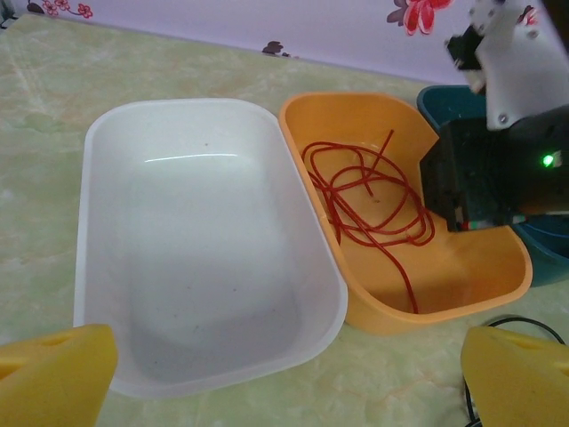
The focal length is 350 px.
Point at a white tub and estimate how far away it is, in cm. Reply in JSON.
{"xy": [206, 266], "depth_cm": 29.0}
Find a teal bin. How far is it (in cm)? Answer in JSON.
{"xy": [441, 104], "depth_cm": 42.0}
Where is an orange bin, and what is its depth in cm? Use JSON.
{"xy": [473, 271], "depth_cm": 31.5}
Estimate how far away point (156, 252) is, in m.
0.290
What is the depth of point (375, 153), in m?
0.395
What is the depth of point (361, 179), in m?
0.378
